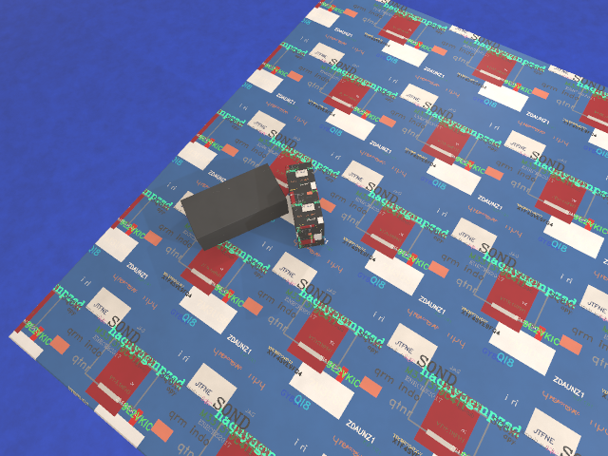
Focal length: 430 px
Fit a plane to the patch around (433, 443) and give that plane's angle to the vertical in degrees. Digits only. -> 90
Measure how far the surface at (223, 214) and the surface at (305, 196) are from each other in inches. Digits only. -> 4.5
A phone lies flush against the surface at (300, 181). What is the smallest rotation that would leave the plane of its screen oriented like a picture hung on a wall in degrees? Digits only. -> 90
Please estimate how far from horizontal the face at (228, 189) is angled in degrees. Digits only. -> 0
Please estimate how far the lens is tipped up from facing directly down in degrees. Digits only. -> 25
